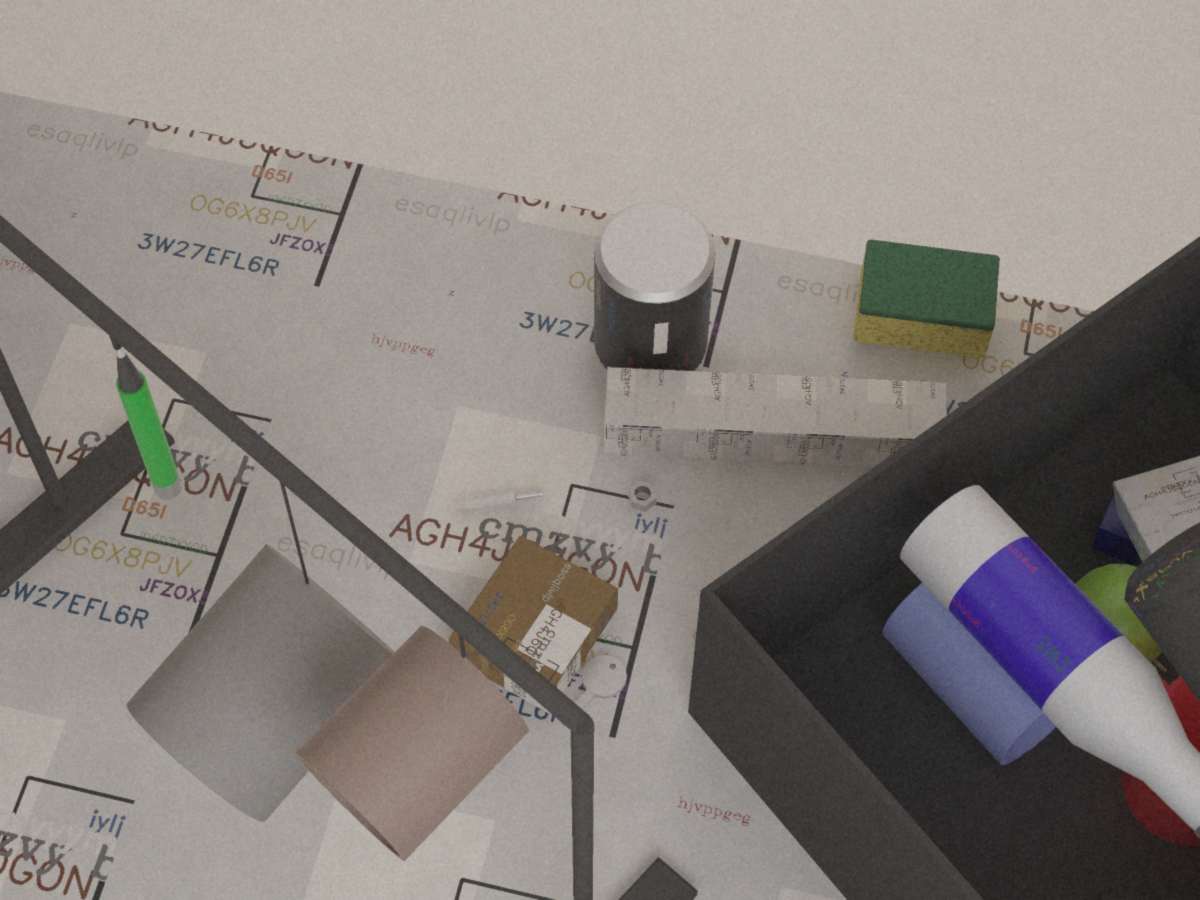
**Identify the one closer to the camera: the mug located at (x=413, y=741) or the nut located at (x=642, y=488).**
The mug

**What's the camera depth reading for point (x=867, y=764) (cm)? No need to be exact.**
About 130 centimetres

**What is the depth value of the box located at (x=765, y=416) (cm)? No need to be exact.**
About 138 centimetres

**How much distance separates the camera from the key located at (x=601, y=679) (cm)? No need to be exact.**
About 133 centimetres

